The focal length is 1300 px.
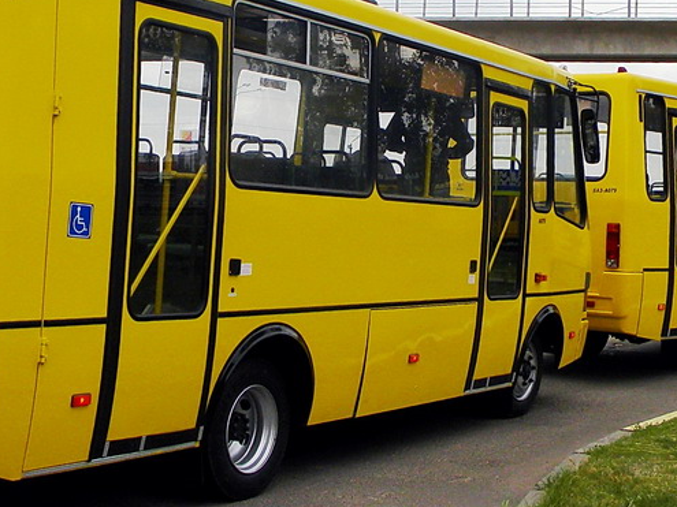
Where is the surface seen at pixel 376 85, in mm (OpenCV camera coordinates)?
(248, -1089, 8371)

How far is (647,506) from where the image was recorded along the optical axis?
6.92 m

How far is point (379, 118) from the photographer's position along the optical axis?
8422 millimetres

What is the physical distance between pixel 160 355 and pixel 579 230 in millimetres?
5831

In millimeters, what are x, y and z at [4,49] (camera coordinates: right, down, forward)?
(-1443, -880, 5579)

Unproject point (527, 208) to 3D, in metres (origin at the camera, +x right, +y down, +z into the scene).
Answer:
(1.52, -0.37, 10.47)

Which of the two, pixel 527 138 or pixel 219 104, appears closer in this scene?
pixel 219 104

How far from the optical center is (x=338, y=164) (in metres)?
8.02

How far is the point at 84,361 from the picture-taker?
606 centimetres

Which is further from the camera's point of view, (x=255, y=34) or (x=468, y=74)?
(x=468, y=74)

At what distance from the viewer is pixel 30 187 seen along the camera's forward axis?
5.72 meters

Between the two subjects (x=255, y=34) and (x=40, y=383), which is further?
(x=255, y=34)

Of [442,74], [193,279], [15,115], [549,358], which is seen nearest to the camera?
[15,115]

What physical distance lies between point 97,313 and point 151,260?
0.44 m

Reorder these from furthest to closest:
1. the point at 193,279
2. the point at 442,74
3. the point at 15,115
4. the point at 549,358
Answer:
1. the point at 549,358
2. the point at 442,74
3. the point at 193,279
4. the point at 15,115

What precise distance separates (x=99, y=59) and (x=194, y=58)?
29.9 inches

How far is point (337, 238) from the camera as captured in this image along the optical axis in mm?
7964

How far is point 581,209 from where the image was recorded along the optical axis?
11.5m

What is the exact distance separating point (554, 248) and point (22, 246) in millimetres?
6172

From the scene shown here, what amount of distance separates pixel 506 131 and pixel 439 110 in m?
1.16

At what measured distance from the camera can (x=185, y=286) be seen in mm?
6671

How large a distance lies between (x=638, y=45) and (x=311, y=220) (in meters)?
28.8

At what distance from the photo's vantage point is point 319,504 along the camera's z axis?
7.59 m
